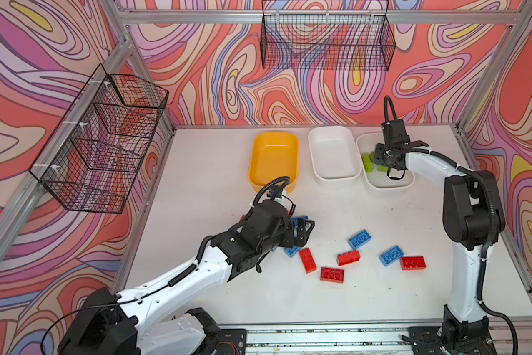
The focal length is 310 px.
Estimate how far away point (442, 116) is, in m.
1.277
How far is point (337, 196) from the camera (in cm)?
104.6
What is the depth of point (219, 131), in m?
1.262
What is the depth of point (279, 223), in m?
0.647
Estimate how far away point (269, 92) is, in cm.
116.9
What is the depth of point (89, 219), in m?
0.813
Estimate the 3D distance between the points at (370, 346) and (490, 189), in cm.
48.3
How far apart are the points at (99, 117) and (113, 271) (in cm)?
45.6
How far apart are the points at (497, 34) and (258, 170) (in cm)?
91.5
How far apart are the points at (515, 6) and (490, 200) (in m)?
0.706
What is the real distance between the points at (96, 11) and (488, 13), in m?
1.146
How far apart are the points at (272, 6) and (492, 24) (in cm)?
70.3
